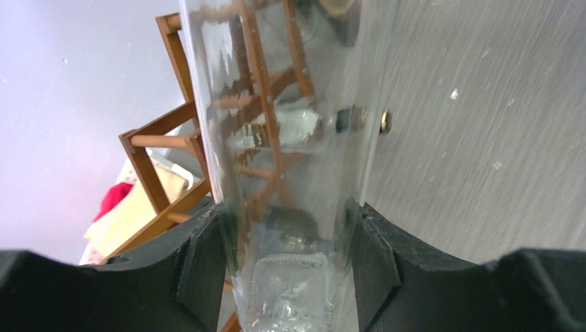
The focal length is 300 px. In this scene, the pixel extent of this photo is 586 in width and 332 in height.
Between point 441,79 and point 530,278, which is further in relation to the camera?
point 441,79

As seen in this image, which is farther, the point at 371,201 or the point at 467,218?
the point at 371,201

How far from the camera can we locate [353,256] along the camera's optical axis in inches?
4.78

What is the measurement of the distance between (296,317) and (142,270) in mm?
95

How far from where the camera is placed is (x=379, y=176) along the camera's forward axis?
1.358 feet

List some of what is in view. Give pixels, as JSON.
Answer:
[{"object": "glass", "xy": [290, 138]}]

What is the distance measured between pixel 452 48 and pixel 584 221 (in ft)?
0.83

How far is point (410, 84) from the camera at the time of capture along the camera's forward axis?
1.389ft

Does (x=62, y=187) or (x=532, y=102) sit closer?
(x=532, y=102)

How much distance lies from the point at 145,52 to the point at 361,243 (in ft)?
2.09

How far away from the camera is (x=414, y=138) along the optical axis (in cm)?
40.1

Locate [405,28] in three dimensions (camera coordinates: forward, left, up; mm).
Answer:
(449, -171, 212)

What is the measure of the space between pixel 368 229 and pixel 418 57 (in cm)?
40.3

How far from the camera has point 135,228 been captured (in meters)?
0.51

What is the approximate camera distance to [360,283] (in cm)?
11.0

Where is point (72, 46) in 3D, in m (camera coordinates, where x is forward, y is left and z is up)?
(0.503, 0.375, 0.206)

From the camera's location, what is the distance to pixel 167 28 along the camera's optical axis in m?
0.36

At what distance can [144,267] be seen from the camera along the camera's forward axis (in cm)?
6.3
